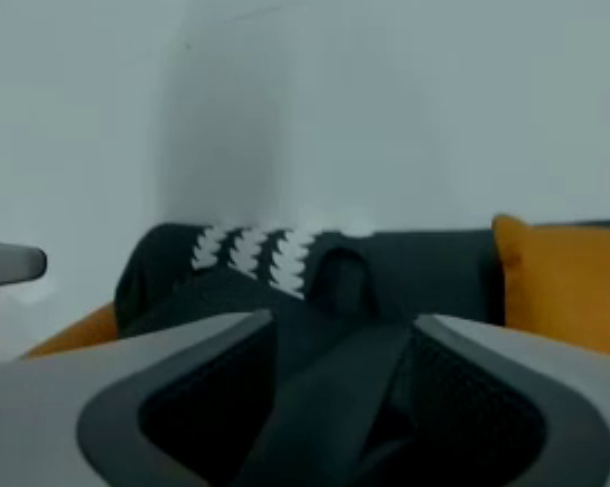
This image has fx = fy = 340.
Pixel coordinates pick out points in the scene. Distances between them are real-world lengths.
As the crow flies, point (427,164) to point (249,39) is 10.5 inches.
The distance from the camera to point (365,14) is 11.5 inches.
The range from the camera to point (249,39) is 14.3 inches.
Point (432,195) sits 13.7 inches from the camera.
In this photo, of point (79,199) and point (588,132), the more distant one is point (79,199).
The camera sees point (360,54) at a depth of 12.4 inches.
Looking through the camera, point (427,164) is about 13.2 inches away.
